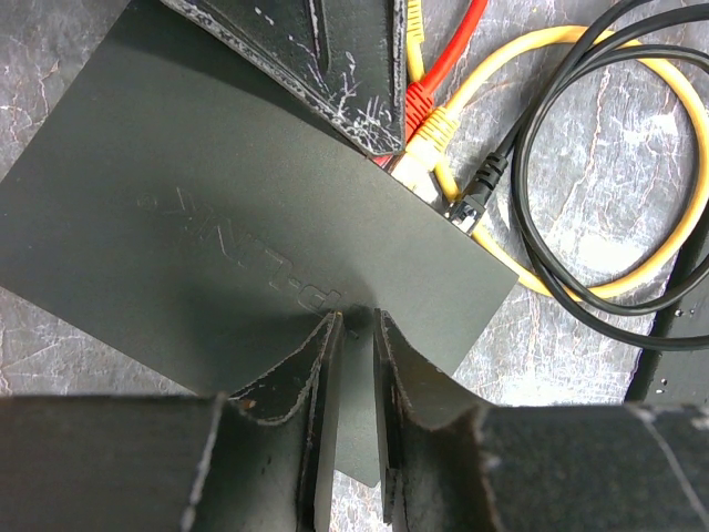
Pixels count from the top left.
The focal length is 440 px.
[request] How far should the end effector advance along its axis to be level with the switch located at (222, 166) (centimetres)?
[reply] Approximately 4.3 cm.
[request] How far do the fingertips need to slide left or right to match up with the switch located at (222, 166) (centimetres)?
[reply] Should be 4.7 cm to the left.
